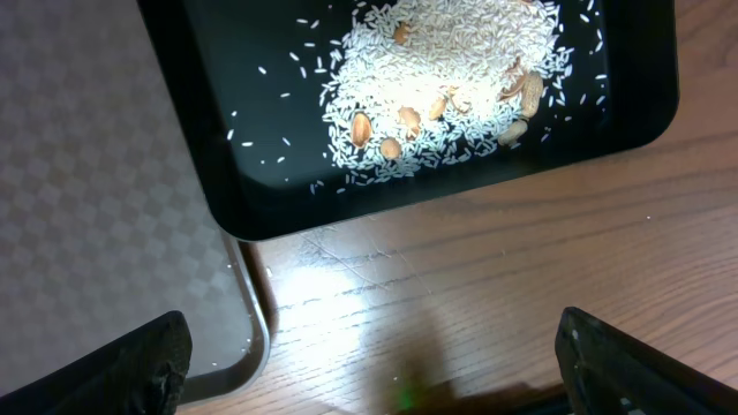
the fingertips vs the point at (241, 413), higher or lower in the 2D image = higher
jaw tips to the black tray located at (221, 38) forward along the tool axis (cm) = 17.7
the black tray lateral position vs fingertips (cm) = 8.9 to the left
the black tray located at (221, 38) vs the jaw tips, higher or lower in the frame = higher
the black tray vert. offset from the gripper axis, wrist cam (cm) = 7.0 up
